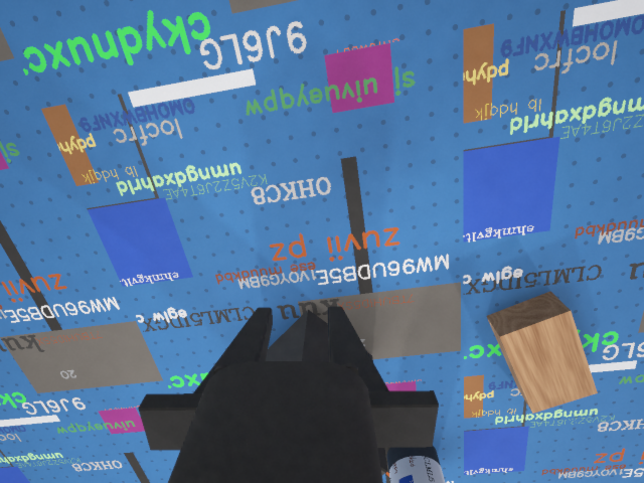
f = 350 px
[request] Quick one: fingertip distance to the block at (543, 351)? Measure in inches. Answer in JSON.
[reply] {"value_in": 6.8}
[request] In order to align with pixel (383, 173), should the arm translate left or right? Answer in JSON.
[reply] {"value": "right"}
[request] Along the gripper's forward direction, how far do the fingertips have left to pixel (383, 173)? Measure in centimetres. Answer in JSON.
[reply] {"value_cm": 7.4}
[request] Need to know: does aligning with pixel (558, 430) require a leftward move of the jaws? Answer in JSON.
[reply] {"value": false}
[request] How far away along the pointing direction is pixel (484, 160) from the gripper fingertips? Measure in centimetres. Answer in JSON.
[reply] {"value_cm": 7.2}
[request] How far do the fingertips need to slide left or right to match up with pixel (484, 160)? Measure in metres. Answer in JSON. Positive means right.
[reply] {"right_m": 0.103}
